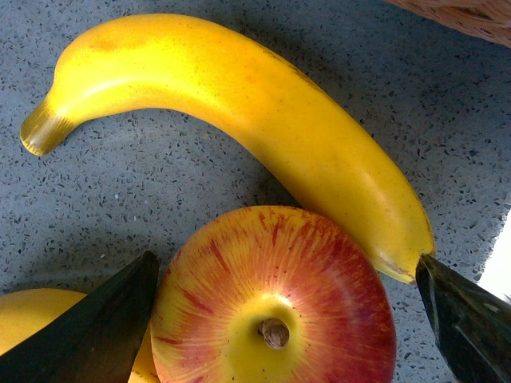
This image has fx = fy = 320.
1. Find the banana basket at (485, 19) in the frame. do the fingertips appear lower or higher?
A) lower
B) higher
A)
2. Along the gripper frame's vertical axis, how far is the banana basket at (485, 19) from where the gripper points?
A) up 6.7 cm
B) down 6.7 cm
A)
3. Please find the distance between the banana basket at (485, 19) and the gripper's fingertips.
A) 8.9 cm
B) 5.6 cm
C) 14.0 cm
C)
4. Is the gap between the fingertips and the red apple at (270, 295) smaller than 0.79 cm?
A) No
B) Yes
A)
